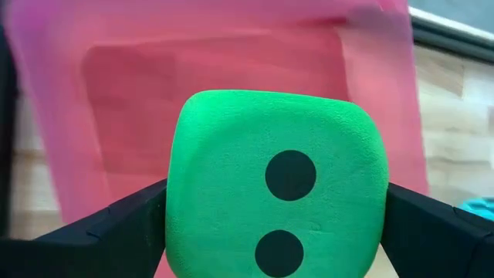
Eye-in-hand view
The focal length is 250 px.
(1) Distance of the green die at (275,205) from the lens (centimeters)? Reply in plain English.
Solution: The range from the camera to the green die at (275,205) is 7.9 cm.
